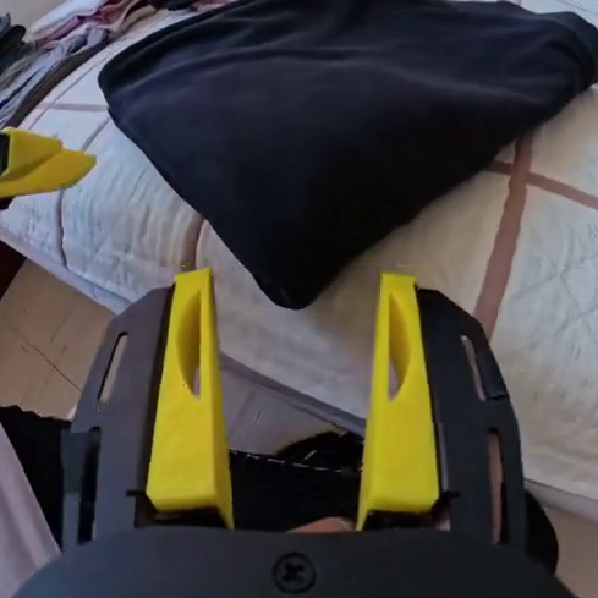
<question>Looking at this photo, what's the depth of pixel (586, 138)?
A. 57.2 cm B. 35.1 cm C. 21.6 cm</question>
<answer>C</answer>
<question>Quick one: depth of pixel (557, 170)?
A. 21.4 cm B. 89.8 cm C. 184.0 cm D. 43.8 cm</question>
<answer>A</answer>
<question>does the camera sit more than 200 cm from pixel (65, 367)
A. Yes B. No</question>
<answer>B</answer>
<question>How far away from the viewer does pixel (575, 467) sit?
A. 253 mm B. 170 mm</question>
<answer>B</answer>
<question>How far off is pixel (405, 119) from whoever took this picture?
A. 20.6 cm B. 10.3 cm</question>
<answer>A</answer>
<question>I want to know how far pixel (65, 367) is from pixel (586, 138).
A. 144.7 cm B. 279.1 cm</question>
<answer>A</answer>
